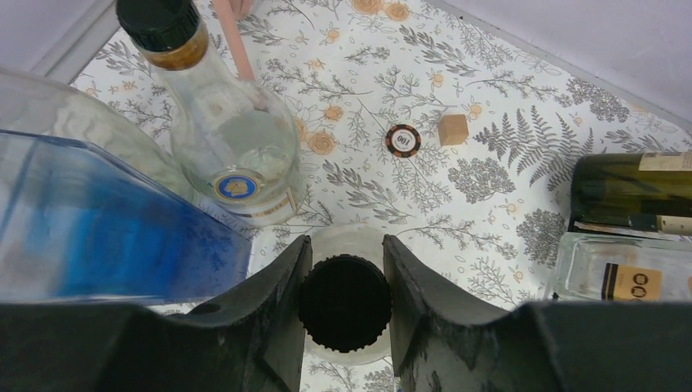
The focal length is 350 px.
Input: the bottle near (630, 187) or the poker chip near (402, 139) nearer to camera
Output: the bottle
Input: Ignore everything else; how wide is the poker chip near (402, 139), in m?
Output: approximately 0.039 m
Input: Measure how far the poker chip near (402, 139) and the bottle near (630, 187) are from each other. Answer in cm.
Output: approximately 21.7 cm
